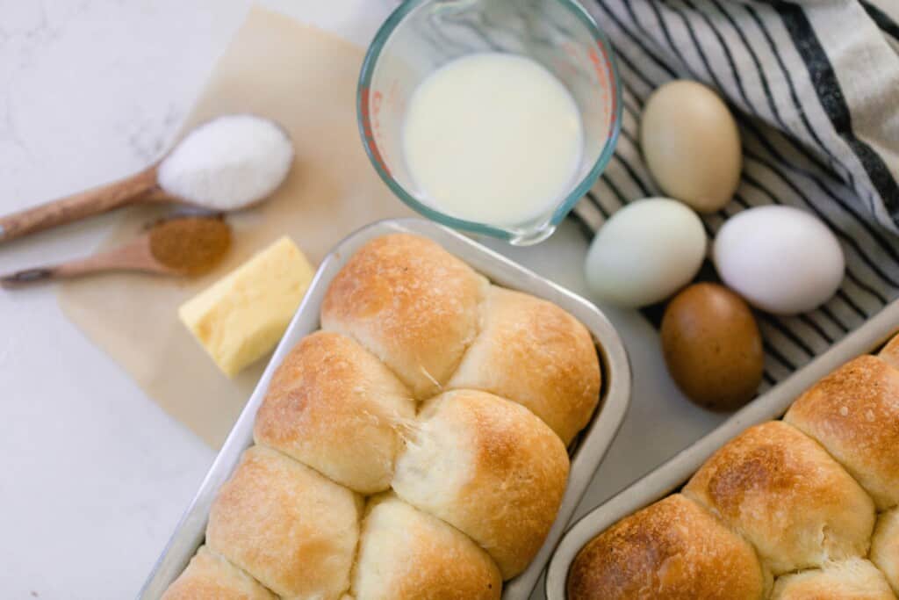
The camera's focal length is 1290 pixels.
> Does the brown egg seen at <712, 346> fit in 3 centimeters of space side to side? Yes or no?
No.
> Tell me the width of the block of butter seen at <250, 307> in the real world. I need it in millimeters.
Around 37 millimeters, I'd say.
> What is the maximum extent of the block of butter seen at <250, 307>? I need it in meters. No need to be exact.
Best guess, 0.06 meters.
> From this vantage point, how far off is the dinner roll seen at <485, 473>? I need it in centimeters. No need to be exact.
Roughly 47 centimeters.
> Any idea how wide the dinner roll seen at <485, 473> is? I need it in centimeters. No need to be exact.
Just about 7 centimeters.
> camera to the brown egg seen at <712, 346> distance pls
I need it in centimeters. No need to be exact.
Approximately 55 centimeters.
